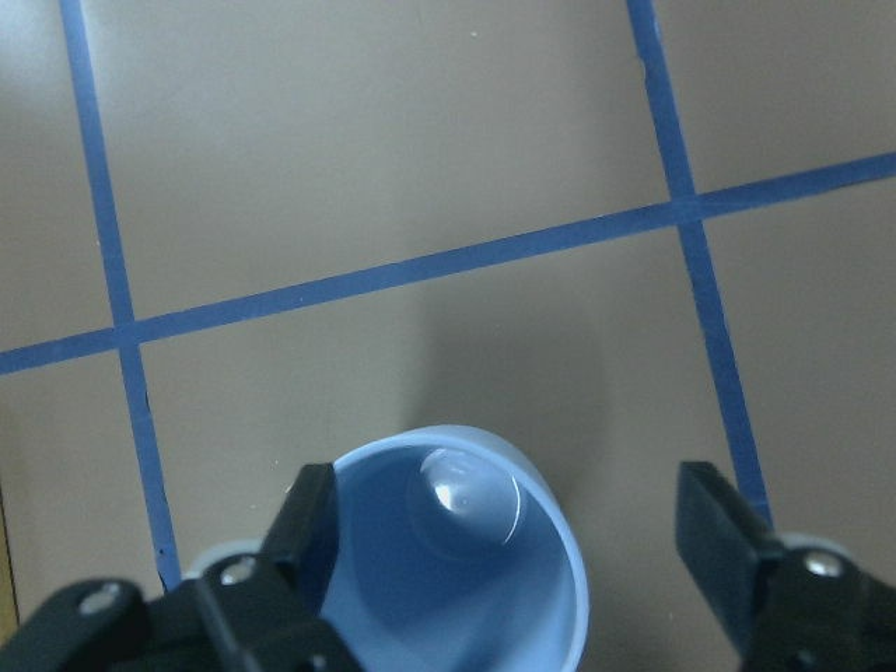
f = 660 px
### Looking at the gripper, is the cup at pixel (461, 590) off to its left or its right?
left

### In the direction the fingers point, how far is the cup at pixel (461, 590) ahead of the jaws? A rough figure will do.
approximately 7 cm

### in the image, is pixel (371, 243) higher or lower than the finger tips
higher

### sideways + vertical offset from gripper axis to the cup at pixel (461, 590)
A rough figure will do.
left by 1 cm, then down by 7 cm

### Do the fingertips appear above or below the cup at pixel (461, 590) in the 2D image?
above

